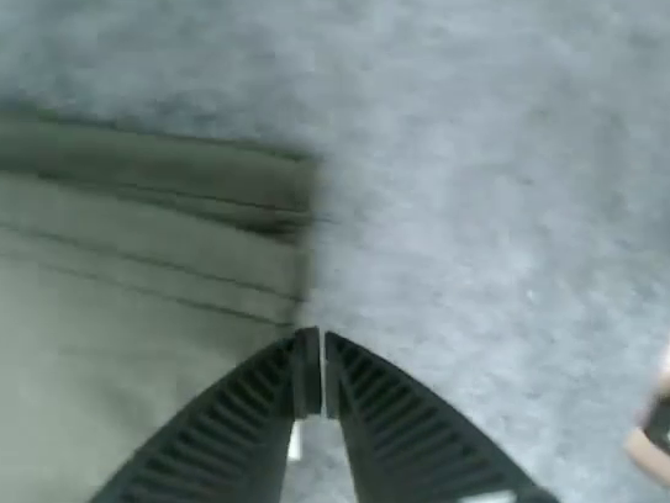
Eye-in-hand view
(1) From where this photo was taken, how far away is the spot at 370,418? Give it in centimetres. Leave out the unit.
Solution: 10.4
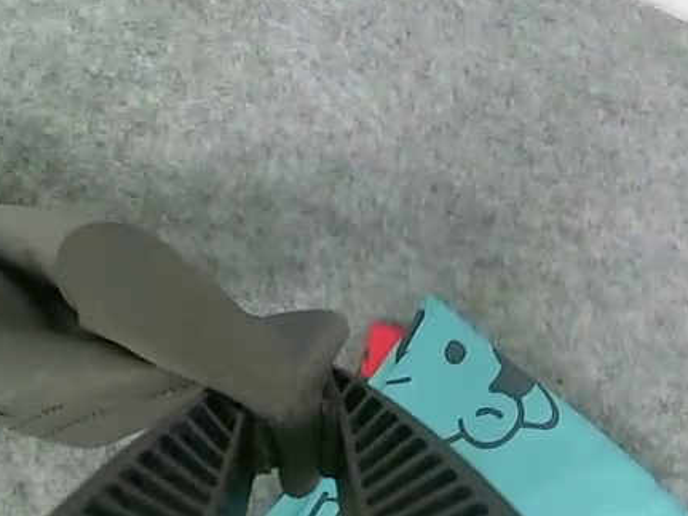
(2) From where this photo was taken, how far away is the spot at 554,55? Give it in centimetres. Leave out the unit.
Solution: 36.1
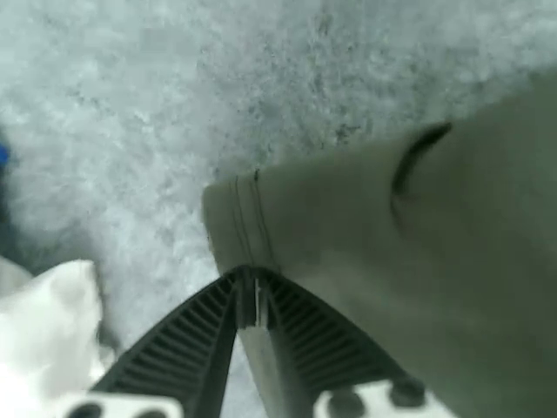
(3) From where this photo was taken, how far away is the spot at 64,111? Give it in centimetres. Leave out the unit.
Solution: 12.8
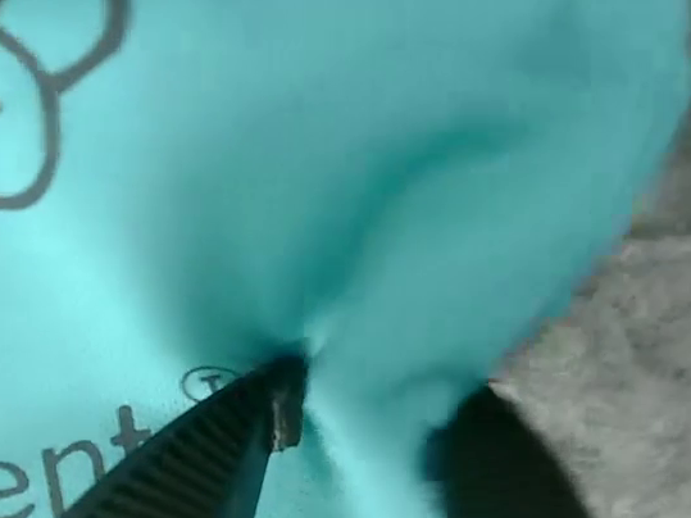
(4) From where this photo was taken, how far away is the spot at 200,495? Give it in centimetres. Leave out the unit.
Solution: 8.8
